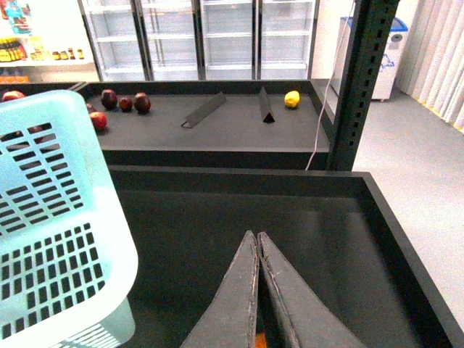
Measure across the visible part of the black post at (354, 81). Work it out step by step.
Actual span ≈ 7.2 cm
Opposite edges: (342, 78), (373, 87)
Apparent span = √((373 - 342)² + (87 - 78)²) = 32 px
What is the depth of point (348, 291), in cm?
54.3
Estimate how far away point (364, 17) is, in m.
0.586
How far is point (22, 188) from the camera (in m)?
0.378
